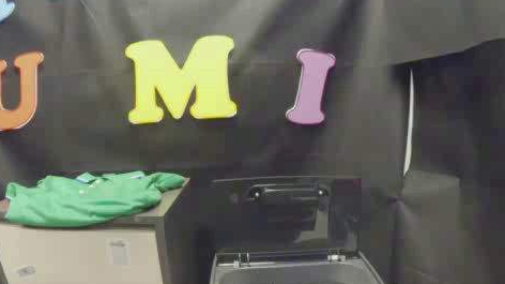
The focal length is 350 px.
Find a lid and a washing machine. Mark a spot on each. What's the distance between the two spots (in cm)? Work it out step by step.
Lid: pixel (284, 214), depth ≈ 82.8 cm
Washing machine: pixel (293, 279), depth ≈ 81.3 cm
Gap in the image plane ≈ 18.5 cm
Depth gap = 82.8 - 81.3 = 1.5 cm
Distance = √(gap in the image plane² + depth gap²) = √(18.5² + 1.5²) = 18.6 cm
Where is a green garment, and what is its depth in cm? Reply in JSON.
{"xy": [79, 200], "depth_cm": 54.8}
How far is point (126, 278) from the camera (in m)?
0.56
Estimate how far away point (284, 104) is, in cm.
116.3
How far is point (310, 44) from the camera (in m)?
1.12
